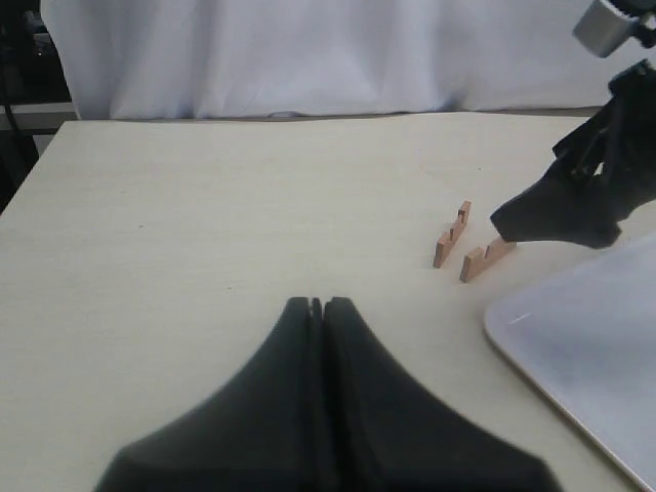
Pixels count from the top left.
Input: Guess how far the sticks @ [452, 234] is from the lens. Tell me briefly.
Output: The sticks @ [452, 234] sits about 0.438 meters away.
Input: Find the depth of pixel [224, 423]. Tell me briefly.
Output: Roughly 0.064 meters from the viewpoint.
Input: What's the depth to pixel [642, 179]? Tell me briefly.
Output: Maybe 0.261 meters.
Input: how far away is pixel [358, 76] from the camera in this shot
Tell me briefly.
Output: About 0.645 meters.
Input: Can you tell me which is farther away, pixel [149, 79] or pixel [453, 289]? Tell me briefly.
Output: It's pixel [149, 79].
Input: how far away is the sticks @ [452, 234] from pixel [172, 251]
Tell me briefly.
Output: Looks like 0.244 meters.
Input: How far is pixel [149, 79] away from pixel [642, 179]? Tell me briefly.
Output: Around 0.559 meters.
